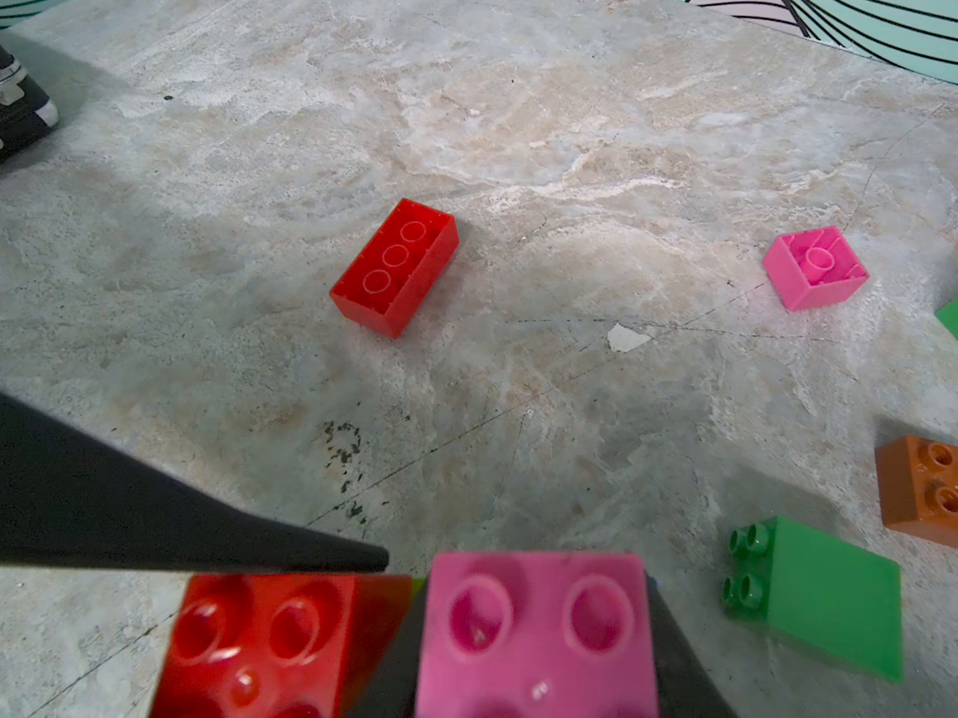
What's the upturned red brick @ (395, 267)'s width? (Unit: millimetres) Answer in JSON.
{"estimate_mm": 37}
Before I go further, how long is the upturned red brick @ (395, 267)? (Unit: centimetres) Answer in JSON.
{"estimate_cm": 6.6}
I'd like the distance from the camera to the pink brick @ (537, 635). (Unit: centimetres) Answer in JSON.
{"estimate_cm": 5.5}
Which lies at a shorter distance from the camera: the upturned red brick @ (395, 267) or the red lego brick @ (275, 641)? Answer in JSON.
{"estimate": "red lego brick"}
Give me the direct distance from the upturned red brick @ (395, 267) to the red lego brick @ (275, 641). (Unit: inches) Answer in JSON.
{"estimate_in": 6.2}
